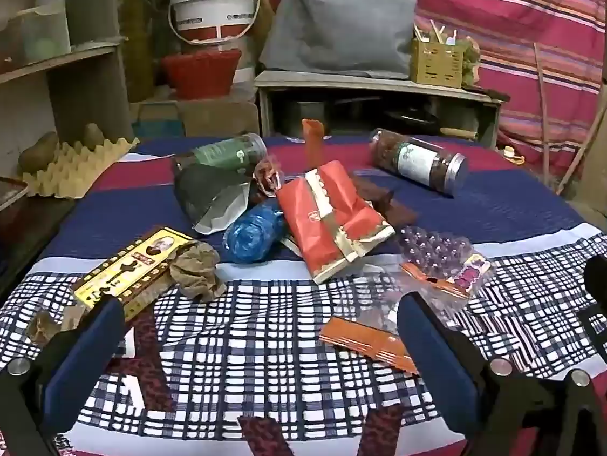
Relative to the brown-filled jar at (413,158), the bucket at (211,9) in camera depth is farther.
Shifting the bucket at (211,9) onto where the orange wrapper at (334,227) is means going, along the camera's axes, 21.2 cm to the right, 62.5 cm down and 62.7 cm back.
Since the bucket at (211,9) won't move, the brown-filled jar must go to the left in the image to meet it.
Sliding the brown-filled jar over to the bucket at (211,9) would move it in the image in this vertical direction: up.
